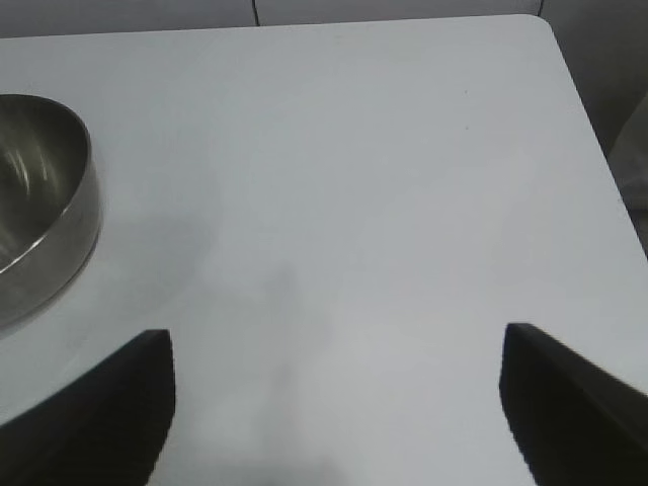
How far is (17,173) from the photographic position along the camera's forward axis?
1.496 ft

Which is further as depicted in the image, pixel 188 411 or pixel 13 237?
pixel 13 237

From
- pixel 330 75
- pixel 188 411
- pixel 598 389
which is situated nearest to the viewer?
pixel 598 389

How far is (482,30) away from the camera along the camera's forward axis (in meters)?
0.635

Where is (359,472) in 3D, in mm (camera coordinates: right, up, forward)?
(19, -142, 308)

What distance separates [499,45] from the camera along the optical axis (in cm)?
61.4

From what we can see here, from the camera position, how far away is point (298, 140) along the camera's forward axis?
0.508 m

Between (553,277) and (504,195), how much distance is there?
0.088 metres

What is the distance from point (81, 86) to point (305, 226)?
0.318 m

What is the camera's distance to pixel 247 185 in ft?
1.531

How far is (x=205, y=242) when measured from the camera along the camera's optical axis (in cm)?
42.3

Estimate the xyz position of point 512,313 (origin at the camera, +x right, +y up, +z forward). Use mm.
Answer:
(135, -59, 379)

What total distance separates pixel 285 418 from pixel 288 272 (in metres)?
0.114

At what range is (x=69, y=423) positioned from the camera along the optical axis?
80mm

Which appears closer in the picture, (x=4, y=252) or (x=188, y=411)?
(x=188, y=411)

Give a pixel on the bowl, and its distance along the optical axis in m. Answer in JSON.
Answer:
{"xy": [42, 201], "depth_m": 0.450}

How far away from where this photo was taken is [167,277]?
1.314ft

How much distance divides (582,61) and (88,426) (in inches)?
30.19
